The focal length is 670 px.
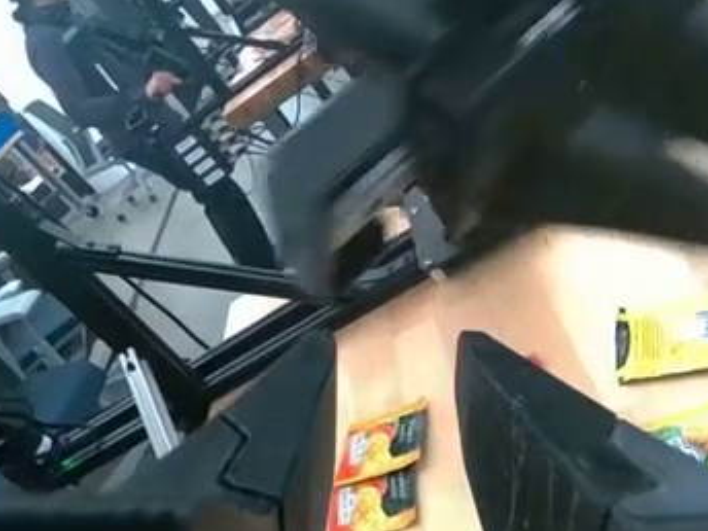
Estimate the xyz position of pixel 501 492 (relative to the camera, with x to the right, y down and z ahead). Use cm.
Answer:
(1.9, 2.9, 8.7)

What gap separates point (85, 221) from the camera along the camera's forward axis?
17.564 feet

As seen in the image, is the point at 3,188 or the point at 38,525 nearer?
the point at 38,525

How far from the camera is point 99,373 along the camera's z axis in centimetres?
200.4

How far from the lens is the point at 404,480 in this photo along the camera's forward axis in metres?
0.482

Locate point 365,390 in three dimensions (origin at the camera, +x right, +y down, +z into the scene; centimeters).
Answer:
(1.0, 11.1, 59.7)

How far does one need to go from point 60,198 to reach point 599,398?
5.354 meters

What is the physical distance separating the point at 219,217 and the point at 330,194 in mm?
2276

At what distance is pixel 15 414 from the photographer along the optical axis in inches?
30.79

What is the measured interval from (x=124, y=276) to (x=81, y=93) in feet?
5.119

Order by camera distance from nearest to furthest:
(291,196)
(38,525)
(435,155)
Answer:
(38,525) → (291,196) → (435,155)

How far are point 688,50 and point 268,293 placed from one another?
533 mm

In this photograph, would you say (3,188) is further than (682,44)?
Yes

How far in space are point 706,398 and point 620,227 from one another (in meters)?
0.273

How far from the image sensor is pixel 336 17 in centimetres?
18.3

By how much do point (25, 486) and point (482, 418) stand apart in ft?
2.815

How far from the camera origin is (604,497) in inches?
2.50

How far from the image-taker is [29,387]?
2.083 m

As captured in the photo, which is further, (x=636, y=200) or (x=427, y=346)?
(x=427, y=346)

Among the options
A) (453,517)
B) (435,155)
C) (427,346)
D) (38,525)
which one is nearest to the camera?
(38,525)

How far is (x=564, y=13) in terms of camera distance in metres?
0.176

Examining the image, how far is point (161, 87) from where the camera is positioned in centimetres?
199.7

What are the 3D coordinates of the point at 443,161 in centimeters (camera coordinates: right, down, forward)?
(2.2, -2.6, 16.8)
